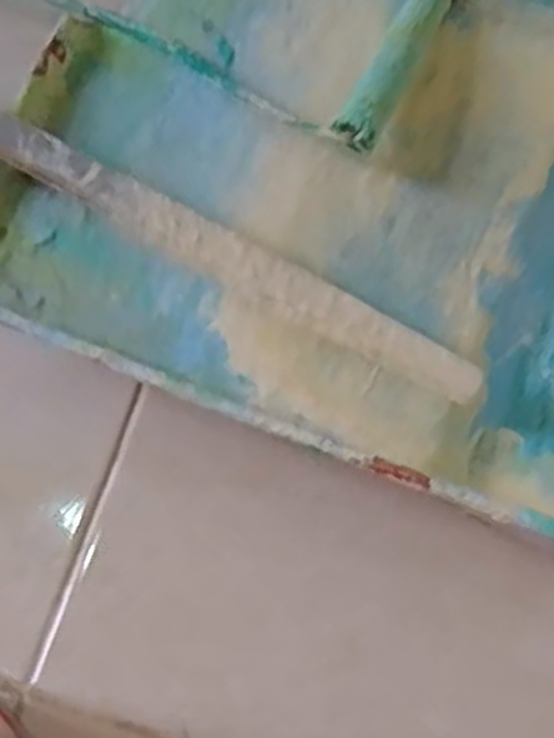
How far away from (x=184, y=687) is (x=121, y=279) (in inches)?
7.90

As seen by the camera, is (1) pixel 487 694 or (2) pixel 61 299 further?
(2) pixel 61 299

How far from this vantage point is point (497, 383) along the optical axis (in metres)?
0.473

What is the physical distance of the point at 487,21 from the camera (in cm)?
52.5

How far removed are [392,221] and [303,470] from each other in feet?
0.448

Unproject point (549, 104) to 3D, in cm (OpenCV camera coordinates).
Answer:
(14.8, -14.3, 51.9)

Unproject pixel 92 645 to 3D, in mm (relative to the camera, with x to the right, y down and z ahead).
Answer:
(-88, 132, 441)

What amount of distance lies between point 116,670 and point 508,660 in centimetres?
18.5

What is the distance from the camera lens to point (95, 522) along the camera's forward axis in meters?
0.468

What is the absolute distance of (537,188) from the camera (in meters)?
0.504

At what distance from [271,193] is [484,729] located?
0.286m

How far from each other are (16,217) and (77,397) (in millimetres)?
94

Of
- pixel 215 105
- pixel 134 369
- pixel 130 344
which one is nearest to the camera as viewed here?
pixel 134 369

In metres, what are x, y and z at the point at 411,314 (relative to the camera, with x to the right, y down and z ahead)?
(0.067, -0.027, 0.472)

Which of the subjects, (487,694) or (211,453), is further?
(211,453)

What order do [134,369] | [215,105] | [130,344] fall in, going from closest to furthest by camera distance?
[134,369] → [130,344] → [215,105]

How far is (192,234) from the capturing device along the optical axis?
0.452m

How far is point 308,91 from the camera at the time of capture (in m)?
0.523

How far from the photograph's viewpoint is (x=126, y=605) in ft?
1.470

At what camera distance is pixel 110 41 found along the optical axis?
520 millimetres

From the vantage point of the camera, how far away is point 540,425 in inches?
18.42

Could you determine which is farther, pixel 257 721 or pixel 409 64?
pixel 409 64

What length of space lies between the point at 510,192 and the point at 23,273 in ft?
0.829
